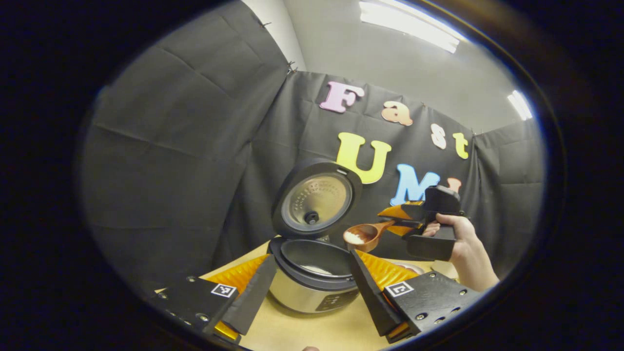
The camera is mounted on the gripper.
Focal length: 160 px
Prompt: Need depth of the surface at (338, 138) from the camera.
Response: ~97.8 centimetres

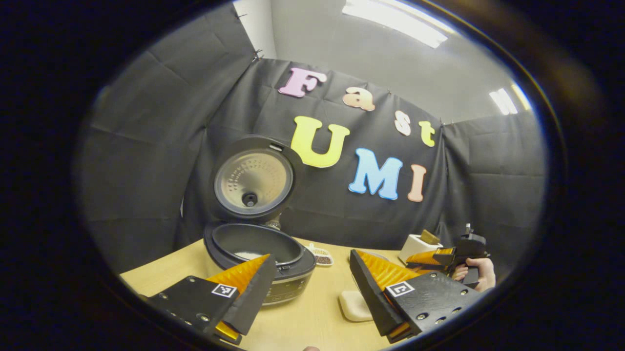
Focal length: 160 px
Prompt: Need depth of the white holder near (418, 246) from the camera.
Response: ~58.7 centimetres

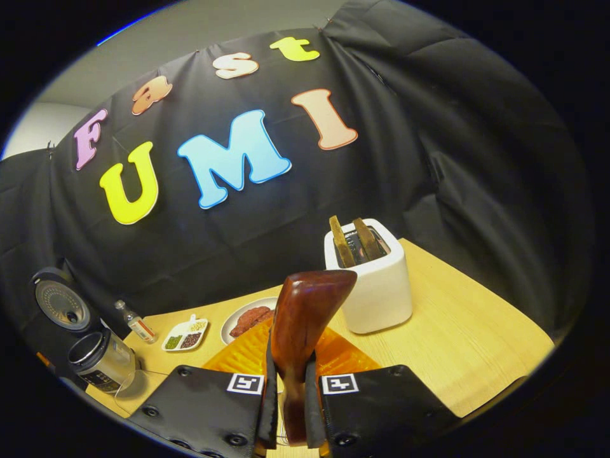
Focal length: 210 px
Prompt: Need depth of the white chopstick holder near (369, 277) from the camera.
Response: ~27.4 centimetres

